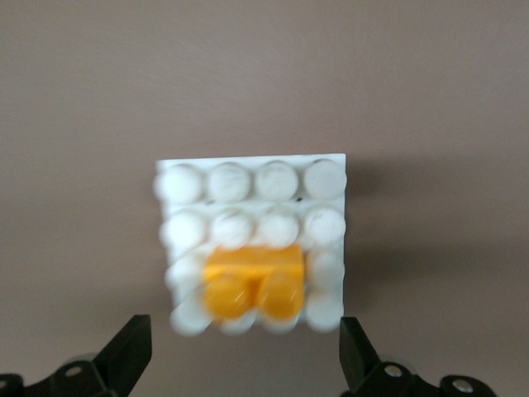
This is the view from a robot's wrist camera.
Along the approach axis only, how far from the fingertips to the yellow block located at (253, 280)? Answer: approximately 3.7 cm
